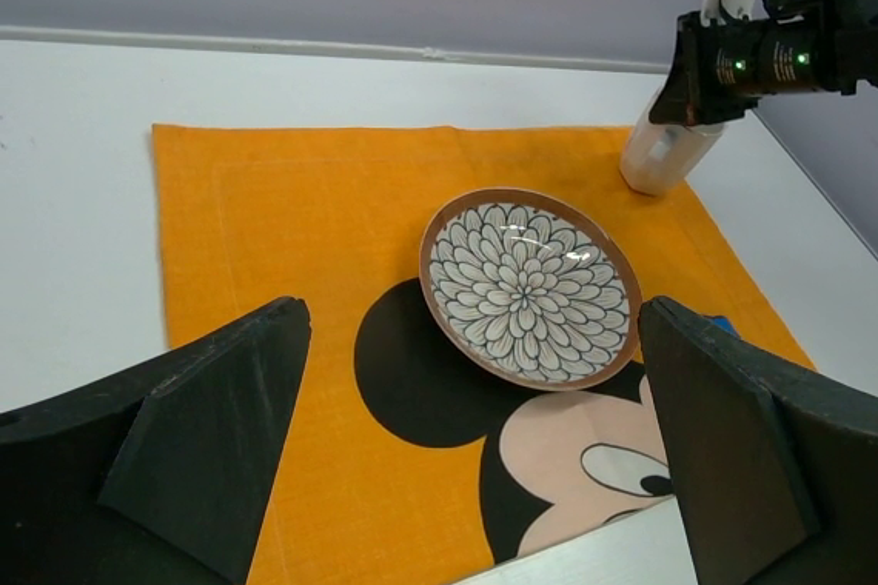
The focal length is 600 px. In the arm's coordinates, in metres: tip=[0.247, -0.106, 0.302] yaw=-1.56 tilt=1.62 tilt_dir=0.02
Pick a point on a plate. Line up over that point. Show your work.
Plate: at (532, 291)
Where the gripper would land: (336, 575)
Error right in the image ≈ 0.133 m
Error up in the image ≈ 0.236 m
Image right, in the arm's axes = (cos(yaw), sin(yaw)) = (cos(-1.56), sin(-1.56)) = (0.011, -1.000)
Image up, in the arm's axes = (-sin(yaw), cos(yaw)) = (1.000, 0.011)
Move = error right × image right + error up × image up = 0.133 × (0.011, -1.000) + 0.236 × (1.000, 0.011) = (0.237, -0.130) m
New position = tip + move = (0.247, -0.106) + (0.237, -0.130) = (0.484, -0.236) m
Distance to move = √(0.237² + (-0.130)²) = 0.270 m
Lined up already (within 0.02 m)? 0.270 ≥ 0.02, so no
